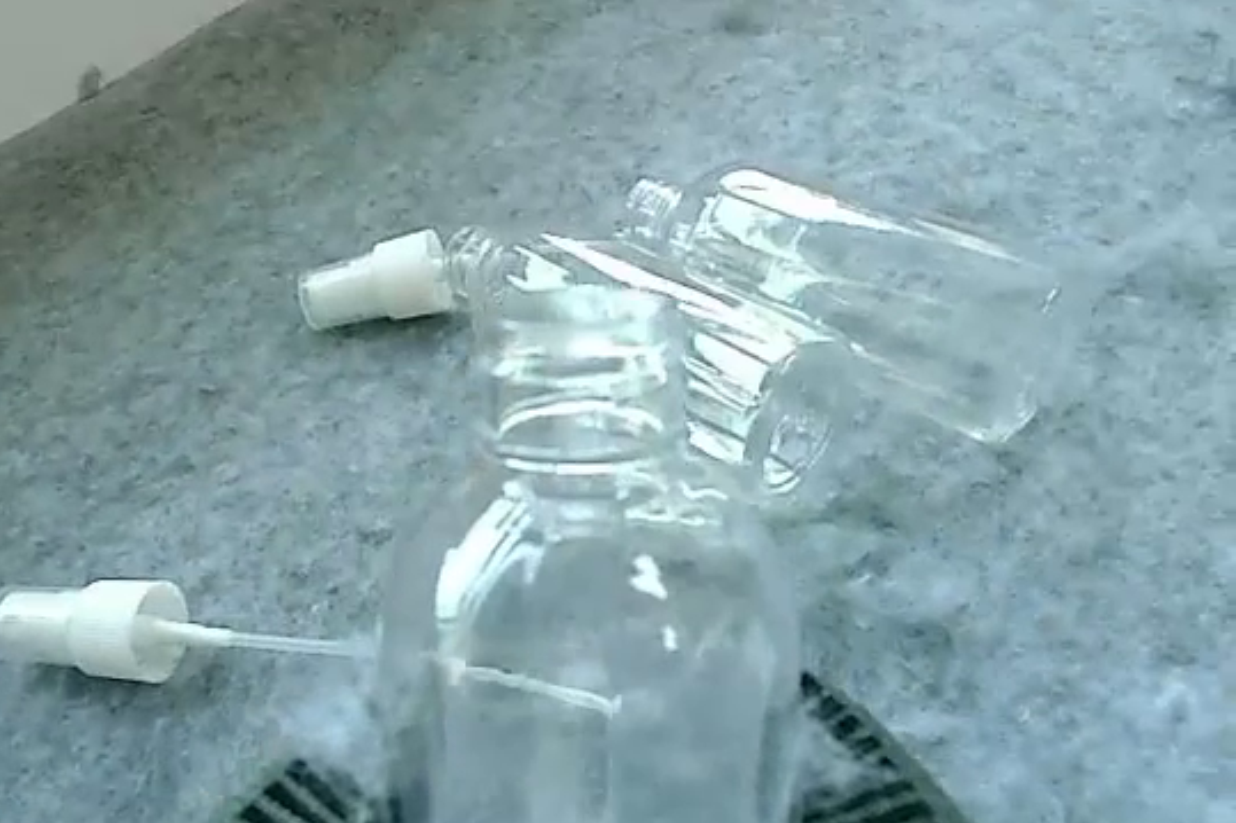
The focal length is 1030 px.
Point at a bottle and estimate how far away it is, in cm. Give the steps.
Position in the image: (952, 319)
Edge pixels: (635, 188), (1045, 367)
Apparent span = √((1045 − 635)² + (367 − 188)²) = 447 px
True span ≈ 11.0 cm
Depth = focal length × true span / apparent span = 1030 × 11.0 / 447 = 25.3 cm
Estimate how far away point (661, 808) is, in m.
0.103
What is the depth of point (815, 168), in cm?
30.7
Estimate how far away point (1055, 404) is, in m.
0.235
